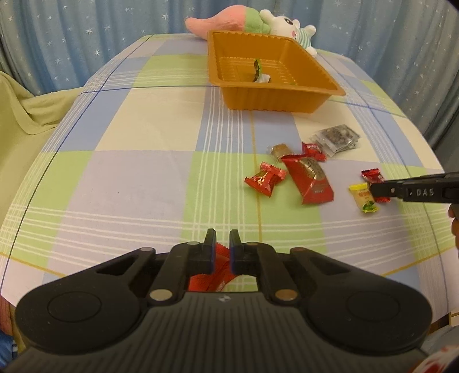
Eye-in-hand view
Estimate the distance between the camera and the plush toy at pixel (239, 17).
44 centimeters
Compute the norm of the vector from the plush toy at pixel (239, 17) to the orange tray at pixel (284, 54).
16 centimeters
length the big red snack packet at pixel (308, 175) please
6 centimeters
